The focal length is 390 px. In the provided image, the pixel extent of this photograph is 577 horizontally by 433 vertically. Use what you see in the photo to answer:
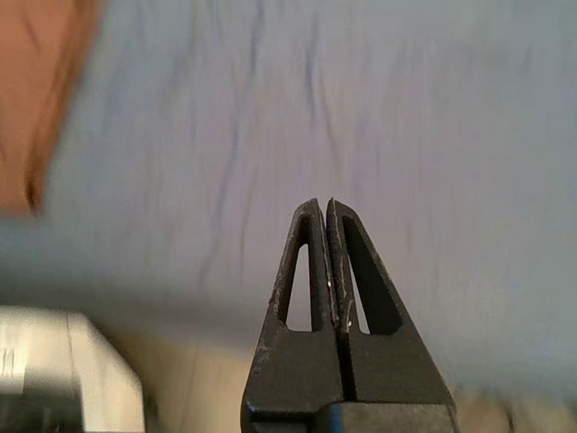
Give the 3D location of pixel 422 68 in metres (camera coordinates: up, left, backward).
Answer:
(0.163, -0.147, -0.422)

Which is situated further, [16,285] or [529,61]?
[529,61]

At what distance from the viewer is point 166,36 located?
392 millimetres

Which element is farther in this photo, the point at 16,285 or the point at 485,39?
the point at 485,39

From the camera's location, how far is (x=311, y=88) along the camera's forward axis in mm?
391

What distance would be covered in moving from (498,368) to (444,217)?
138mm

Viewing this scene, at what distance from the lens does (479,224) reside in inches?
14.21

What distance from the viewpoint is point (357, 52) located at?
16.44 inches

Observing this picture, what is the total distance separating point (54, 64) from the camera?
0.36 metres

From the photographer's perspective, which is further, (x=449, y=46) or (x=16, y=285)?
(x=449, y=46)

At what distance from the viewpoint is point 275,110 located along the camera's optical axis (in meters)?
0.38

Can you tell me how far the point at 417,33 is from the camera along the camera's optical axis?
0.44 m

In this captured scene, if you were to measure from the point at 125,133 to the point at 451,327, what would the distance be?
13.26 inches

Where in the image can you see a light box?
(18, 367)

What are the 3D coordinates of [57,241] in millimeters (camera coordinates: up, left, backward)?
(-21, 192, -320)

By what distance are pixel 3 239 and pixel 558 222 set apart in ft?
1.64

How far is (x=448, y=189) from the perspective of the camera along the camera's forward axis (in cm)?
37.2

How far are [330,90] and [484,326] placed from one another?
10.42 inches
